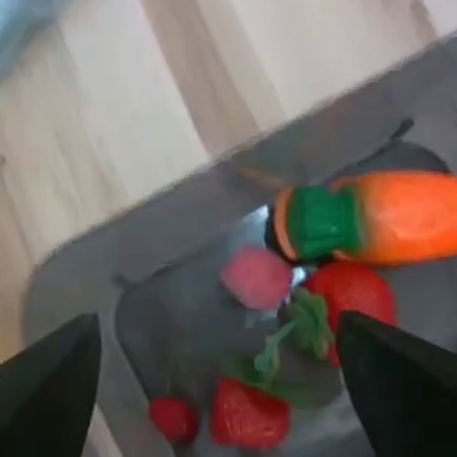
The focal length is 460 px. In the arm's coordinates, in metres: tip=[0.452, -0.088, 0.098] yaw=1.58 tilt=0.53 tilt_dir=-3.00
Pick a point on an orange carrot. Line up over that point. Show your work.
Orange carrot: at (388, 219)
Going straight down, the gripper lands at: (217, 328)
Error right in the image ~ 0.066 m
Error up in the image ~ 0.041 m
Image right, in the arm's axes = (cos(yaw), sin(yaw)) = (cos(1.58), sin(1.58)) = (-0.009, 1.000)
Image up, in the arm's axes = (-sin(yaw), cos(yaw)) = (-1.000, -0.009)
Move = error right * image right + error up * image up = 0.066 * (-0.009, 1.000) + 0.041 * (-1.000, -0.009) = (-0.042, 0.066) m
Target = tip + move = (0.452, -0.088) + (-0.042, 0.066) = (0.410, -0.022) m
Distance to move = sqrt((-0.042)**2 + 0.066**2) = 0.078 m
Lined up before moving (within 0.02 m)? 0.078 >= 0.02, so no
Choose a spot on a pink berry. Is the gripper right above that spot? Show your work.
Pink berry: at (257, 276)
Going straight down, the gripper lands at: (217, 328)
Error right in the image ~ 0.016 m
Error up in the image ~ 0.022 m
Image right, in the arm's axes = (cos(yaw), sin(yaw)) = (cos(1.58), sin(1.58)) = (-0.009, 1.000)
Image up, in the arm's axes = (-sin(yaw), cos(yaw)) = (-1.000, -0.009)
Move = error right * image right + error up * image up = 0.016 * (-0.009, 1.000) + 0.022 * (-1.000, -0.009) = (-0.022, 0.016) m
Target = tip + move = (0.452, -0.088) + (-0.022, 0.016) = (0.430, -0.072) m
Distance to move = sqrt((-0.022)**2 + 0.016**2) = 0.027 m
Lined up (within 0.02 m)? 0.027 >= 0.02, so no
